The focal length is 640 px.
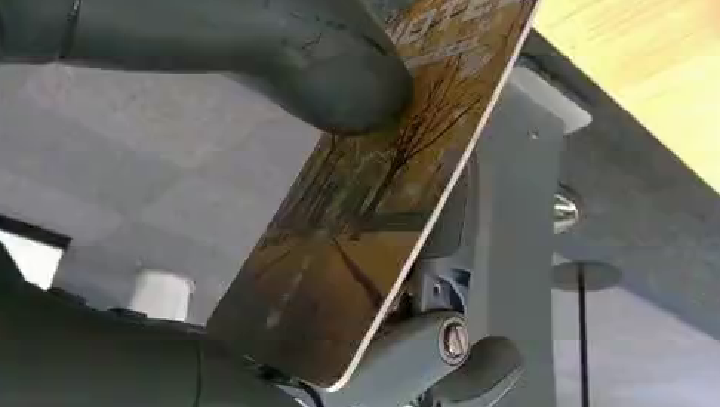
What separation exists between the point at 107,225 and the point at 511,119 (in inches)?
65.05

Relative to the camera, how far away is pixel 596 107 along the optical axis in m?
1.48

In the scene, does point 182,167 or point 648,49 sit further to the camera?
point 182,167

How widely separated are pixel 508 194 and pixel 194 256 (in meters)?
1.61

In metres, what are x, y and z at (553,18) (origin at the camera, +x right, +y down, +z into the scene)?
(0.072, -0.069, 0.236)

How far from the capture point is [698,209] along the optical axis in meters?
1.84

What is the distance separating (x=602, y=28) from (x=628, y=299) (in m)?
2.56

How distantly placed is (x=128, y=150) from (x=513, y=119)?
113.2 centimetres

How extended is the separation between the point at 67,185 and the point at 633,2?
2.19 meters

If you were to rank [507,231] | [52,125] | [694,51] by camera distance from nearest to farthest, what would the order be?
[694,51] → [507,231] → [52,125]

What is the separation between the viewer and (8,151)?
198.7cm

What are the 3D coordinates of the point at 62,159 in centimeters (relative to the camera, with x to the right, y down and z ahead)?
(-90.4, -13.6, 198.7)

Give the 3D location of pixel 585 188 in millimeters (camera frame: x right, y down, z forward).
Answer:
(649, -43, 1813)

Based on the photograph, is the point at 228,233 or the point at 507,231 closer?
the point at 507,231

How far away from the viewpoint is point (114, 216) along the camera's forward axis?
233.3cm

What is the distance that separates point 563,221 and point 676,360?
1787 millimetres

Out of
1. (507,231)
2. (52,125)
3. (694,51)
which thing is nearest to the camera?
(694,51)

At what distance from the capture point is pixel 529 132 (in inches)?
55.44

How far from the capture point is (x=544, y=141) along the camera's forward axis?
4.699 ft

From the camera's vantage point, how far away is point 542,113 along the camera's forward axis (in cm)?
145.0

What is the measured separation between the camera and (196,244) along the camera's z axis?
2479mm

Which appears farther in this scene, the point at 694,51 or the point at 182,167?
the point at 182,167

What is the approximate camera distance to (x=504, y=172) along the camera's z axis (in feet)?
4.36
